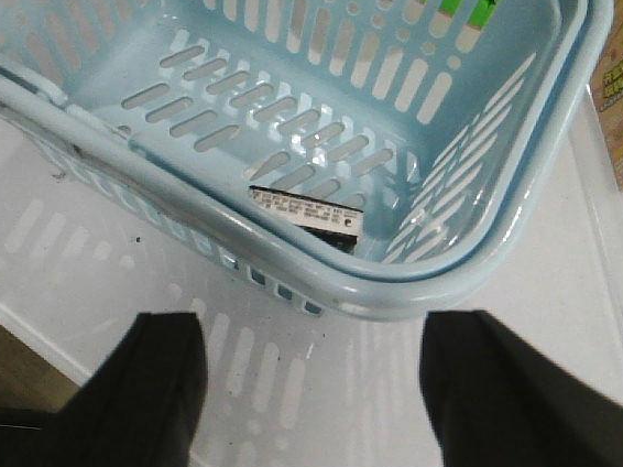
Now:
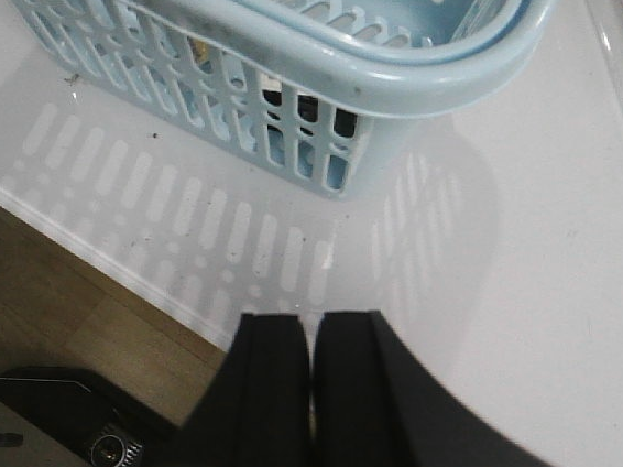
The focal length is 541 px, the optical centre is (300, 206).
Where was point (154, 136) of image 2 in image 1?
[137, 240]
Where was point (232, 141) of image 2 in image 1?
[215, 258]
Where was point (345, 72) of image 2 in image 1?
[323, 285]
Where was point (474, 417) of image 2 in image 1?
on the gripper
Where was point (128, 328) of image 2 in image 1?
hidden
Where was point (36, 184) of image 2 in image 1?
[15, 285]
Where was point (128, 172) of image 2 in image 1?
[108, 276]
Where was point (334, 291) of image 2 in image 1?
[305, 414]
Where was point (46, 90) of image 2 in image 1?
[34, 185]
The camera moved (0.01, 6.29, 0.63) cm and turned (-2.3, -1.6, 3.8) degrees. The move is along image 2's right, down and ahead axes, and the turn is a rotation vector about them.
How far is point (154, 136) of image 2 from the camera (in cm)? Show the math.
Same point in image 1: (137, 240)
Lens distortion: small
Corrected for the turn = (137, 240) rotated by (2.3, 1.6, -3.8) degrees = (156, 228)
Shift in y = 228 - 136 = 92 px
Pixels from centre = 228 - 206 = 22 px
Depth = (focal length * move down - pixels from centre * move ahead) / shift = (541 * 6.29 - 22 * 0.63) / 92 = (3402.89 - 13.86) / 92 = 3389.03 / 92 = 36.8 cm
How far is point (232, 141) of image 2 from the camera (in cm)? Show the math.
Same point in image 1: (215, 258)
Lens distortion: small
Corrected for the turn = (215, 258) rotated by (2.3, 1.6, -3.8) degrees = (234, 241)
Shift in y = 241 - 141 = 100 px
Pixels from centre = 241 - 206 = 35 px
Depth = (focal length * move down - pixels from centre * move ahead) / shift = (541 * 6.29 - 35 * 0.63) / 100 = (3402.89 - 22.05) / 100 = 3380.84 / 100 = 33.8 cm
